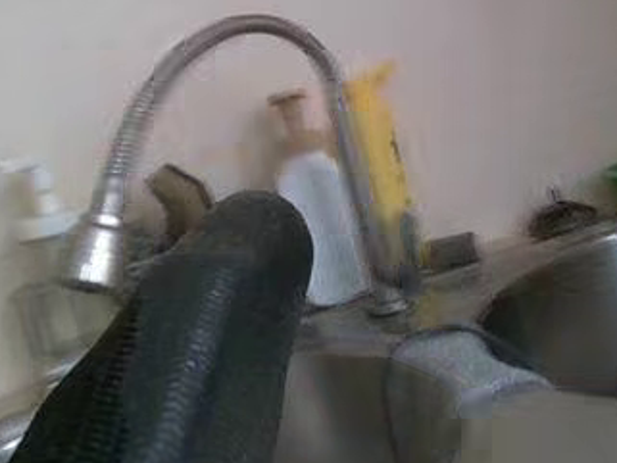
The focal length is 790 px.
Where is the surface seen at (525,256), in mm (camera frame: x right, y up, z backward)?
(199, -24, -711)

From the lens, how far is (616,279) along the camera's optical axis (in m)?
0.697

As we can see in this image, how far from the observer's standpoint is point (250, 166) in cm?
73.1

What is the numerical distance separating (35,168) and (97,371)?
24.71 inches

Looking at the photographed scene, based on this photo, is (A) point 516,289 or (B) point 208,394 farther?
(A) point 516,289

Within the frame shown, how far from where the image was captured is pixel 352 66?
75.3 centimetres

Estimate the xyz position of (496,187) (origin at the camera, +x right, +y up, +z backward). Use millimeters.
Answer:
(192, 44, -788)

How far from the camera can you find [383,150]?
71.7cm

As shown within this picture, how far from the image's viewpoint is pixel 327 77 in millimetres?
625

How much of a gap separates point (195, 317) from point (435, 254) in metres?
0.687

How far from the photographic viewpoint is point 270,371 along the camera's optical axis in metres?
0.086

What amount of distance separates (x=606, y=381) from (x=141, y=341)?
2.169 ft

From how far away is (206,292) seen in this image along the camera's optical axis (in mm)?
73

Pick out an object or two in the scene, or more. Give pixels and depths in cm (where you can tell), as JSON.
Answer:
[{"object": "white bottle", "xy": [320, 227]}, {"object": "curved tap", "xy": [177, 54], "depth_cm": 54.2}]

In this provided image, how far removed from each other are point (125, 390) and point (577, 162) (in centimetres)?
80.2

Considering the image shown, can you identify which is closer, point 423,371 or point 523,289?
point 423,371

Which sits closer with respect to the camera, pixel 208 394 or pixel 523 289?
pixel 208 394

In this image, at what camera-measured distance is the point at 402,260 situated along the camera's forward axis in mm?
645
